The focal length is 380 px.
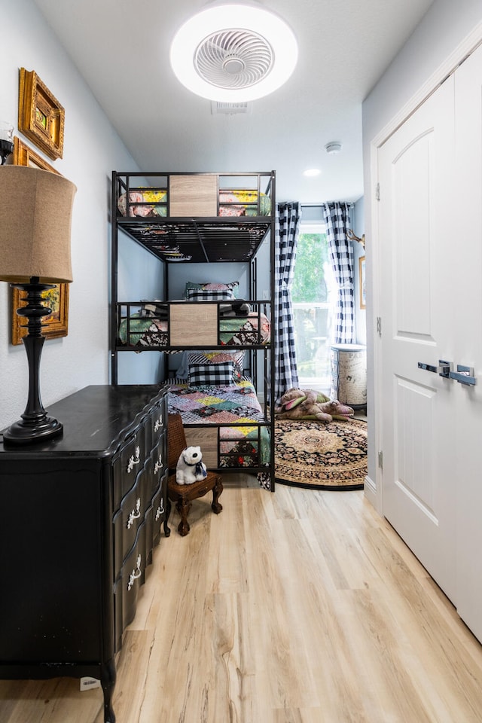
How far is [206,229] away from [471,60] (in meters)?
1.80

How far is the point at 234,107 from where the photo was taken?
223 centimetres

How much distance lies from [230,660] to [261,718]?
22cm

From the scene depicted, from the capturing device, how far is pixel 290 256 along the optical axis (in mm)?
4871

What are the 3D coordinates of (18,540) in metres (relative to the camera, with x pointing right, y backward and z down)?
(-0.63, -1.06, 0.50)

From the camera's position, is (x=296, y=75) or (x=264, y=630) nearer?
(x=264, y=630)

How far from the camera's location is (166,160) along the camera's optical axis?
10.8ft

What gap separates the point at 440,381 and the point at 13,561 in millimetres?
1684

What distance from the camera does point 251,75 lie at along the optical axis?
1.70 meters

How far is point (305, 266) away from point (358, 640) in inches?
175

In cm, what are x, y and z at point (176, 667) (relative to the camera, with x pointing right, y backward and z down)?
(-22, -128, 104)

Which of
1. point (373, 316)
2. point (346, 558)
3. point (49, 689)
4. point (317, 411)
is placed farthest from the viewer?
point (317, 411)

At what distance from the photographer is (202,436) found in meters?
2.65

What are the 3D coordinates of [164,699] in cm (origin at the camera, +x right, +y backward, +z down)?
(-24, -117, 105)

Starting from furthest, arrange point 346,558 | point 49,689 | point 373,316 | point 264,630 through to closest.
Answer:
point 373,316
point 346,558
point 264,630
point 49,689

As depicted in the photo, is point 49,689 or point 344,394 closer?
point 49,689

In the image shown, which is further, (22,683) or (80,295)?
(80,295)

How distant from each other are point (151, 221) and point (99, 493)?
1.97 metres

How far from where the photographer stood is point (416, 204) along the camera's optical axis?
5.92 feet

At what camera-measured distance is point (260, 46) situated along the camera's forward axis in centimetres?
154

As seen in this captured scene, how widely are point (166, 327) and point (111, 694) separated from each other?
1.88m

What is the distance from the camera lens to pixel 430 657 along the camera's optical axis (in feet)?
4.28

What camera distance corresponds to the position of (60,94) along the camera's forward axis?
6.09 ft
